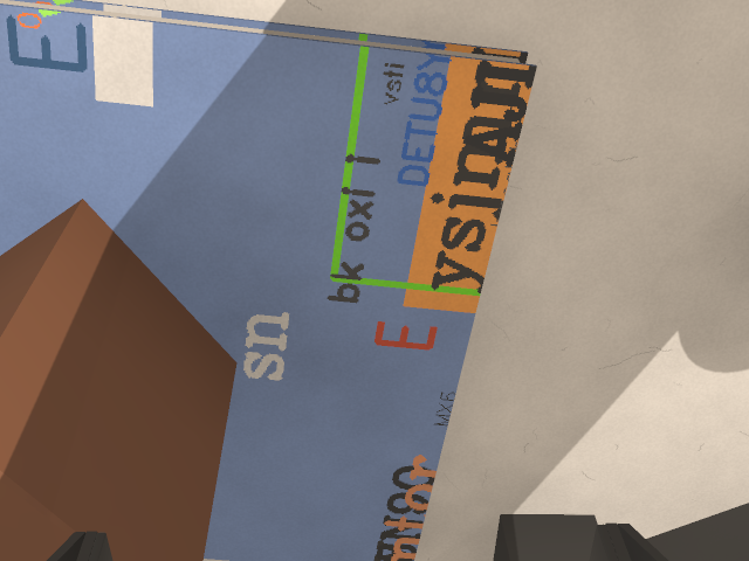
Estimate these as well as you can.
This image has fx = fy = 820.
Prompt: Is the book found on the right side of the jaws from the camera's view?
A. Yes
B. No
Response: B

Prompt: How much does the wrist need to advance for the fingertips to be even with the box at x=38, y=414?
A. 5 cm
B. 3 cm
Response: B

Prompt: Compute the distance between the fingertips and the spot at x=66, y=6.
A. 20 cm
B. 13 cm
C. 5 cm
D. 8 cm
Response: B

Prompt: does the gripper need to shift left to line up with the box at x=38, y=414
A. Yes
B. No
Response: A

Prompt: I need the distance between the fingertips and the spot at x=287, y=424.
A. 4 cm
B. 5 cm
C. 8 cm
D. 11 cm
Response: D

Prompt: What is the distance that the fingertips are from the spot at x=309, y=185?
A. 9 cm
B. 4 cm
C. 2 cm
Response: A

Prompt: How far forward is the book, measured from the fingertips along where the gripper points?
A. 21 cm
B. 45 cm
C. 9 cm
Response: C

